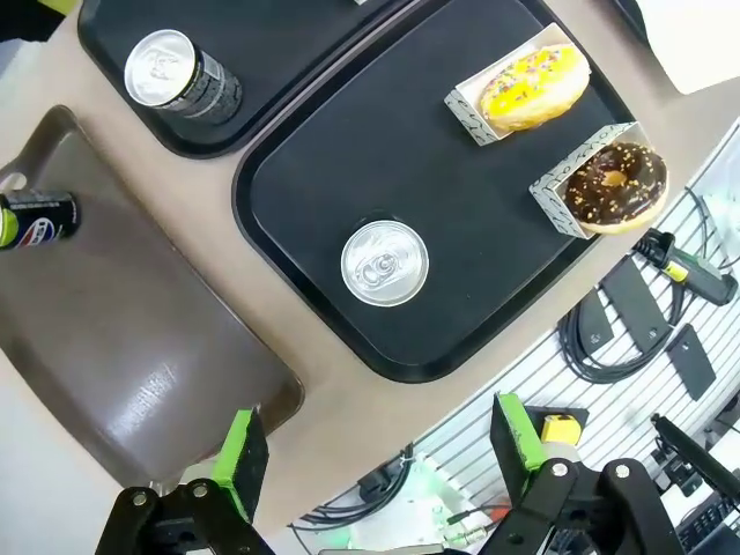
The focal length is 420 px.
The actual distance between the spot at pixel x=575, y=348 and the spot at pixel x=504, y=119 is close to 37.9 centimeters.
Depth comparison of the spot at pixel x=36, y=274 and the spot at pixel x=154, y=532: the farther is the spot at pixel x=36, y=274.
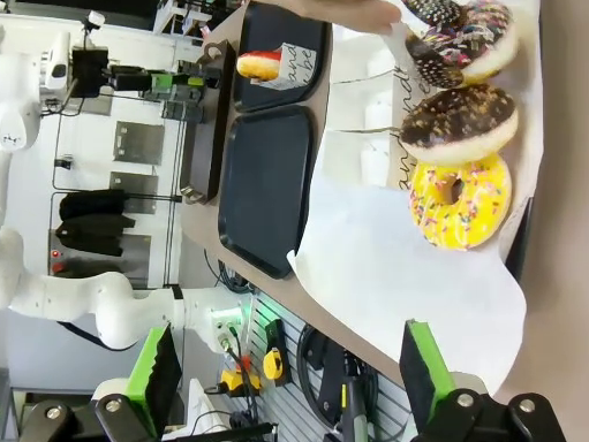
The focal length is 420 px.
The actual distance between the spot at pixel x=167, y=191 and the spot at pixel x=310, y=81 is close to 343.1 centimeters.
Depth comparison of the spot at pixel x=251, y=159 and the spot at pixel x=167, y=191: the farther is the spot at pixel x=167, y=191.
